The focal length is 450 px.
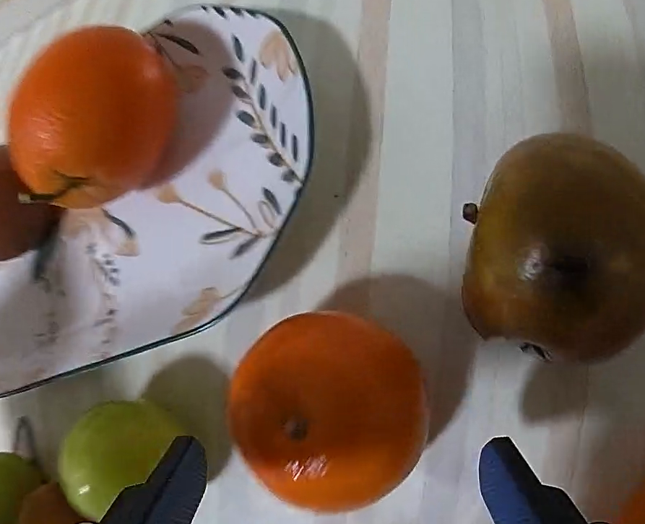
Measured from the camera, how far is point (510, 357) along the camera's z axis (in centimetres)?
14.0

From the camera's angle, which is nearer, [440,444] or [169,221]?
[440,444]

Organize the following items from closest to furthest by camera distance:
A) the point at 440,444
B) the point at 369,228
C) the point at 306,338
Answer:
1. the point at 306,338
2. the point at 440,444
3. the point at 369,228

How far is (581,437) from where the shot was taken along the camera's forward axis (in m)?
0.126

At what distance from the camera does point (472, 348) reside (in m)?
0.145

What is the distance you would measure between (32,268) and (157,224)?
0.346 feet

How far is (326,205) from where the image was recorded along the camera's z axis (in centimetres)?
17.3

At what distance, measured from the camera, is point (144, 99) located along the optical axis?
153mm

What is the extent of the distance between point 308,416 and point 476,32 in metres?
0.163

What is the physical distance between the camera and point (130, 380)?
0.637ft

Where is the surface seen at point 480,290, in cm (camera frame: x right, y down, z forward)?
(3.7, 0.6, 10.1)

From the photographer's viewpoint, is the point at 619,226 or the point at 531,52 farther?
the point at 531,52

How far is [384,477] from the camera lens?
0.112 meters

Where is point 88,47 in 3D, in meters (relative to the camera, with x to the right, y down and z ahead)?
(-0.087, -0.084, 0.138)

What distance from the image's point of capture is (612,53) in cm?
14.2

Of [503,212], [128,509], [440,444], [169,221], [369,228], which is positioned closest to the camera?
[128,509]

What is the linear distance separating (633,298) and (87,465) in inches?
6.75

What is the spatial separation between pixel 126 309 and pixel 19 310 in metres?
0.104

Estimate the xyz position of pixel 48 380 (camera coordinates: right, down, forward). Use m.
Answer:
(-0.132, 0.052, 0.180)

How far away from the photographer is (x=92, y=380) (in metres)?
0.204

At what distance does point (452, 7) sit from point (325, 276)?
132mm

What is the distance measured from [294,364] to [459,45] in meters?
0.143
